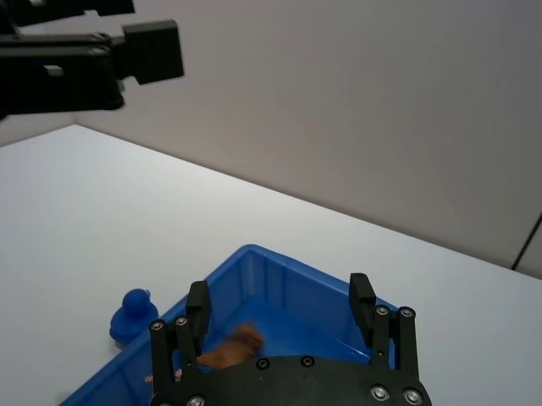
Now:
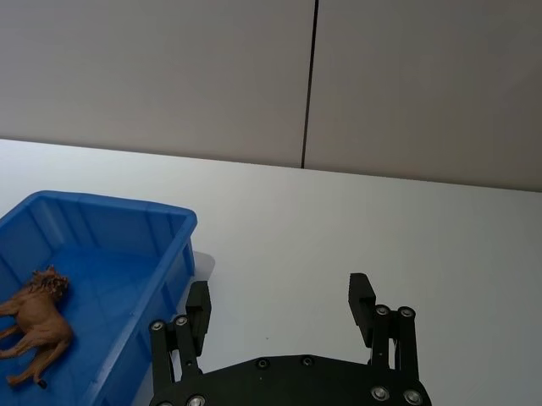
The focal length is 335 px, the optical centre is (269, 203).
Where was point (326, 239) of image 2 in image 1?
out of view
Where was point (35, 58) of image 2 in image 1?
[256, 107]
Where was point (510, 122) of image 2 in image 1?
out of view
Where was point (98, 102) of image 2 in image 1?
[299, 153]
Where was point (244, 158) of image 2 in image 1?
[438, 240]
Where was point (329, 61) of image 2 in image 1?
out of view
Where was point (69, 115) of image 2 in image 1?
[268, 159]
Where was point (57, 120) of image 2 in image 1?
[256, 161]
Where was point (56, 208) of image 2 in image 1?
[260, 264]
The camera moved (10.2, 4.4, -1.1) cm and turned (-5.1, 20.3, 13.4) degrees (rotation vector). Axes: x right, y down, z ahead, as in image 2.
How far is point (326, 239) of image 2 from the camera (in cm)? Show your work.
Same point in image 1: out of view, so can't triangulate
Depth: about 39.7 cm
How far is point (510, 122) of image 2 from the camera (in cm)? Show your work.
Same point in image 1: out of view, so can't triangulate
Depth: about 43.0 cm
